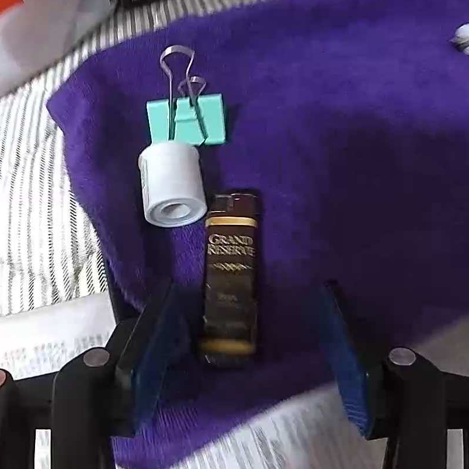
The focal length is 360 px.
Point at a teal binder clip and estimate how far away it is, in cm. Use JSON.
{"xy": [187, 119], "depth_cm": 18.8}
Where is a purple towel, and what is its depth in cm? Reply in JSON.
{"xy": [342, 142], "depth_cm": 19.1}
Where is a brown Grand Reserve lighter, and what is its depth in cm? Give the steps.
Pixel: (231, 277)
Endpoints: (203, 277), (258, 279)
Size in pixels = √((258 - 203)² + (279 - 277)²) = 55 px
Real size ≈ 2.3 cm
Depth = focal length × real size / size in pixels = 360 × 2.3 / 55 = 15.1 cm
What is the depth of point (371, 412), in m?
0.064
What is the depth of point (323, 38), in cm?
23.0
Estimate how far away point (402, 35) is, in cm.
23.5
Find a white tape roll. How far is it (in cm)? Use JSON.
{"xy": [171, 187], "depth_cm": 15.3}
